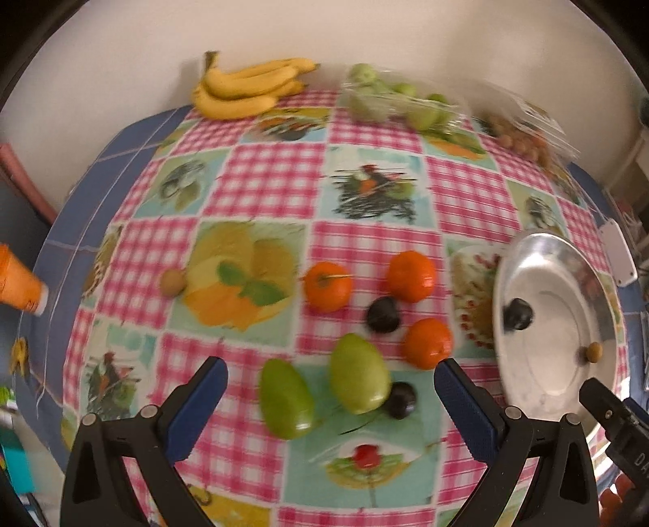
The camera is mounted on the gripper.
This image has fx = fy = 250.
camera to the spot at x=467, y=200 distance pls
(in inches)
about 9.5 in
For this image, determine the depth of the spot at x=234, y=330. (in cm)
about 18.7 cm
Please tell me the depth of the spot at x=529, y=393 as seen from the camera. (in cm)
about 15.7 cm
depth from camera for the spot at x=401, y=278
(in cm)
about 17.3 cm
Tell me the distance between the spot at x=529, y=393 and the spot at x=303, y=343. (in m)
about 0.212 m
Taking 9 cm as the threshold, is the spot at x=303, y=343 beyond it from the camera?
yes
